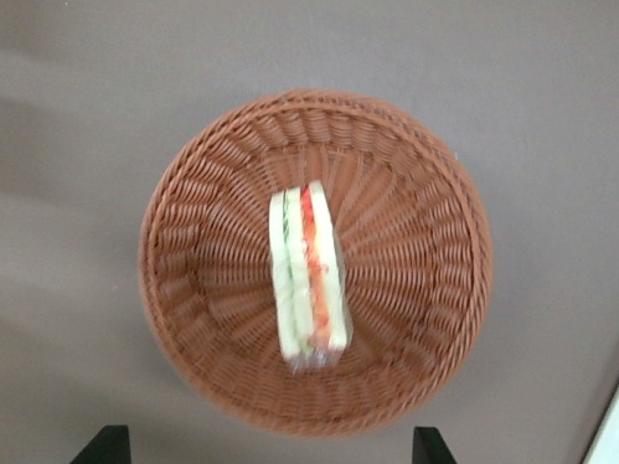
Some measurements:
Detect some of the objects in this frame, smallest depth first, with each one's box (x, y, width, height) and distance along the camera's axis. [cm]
- wrapped sandwich: [269, 181, 83, 190], 34.0 cm
- brown wicker basket: [140, 89, 351, 348], 42.7 cm

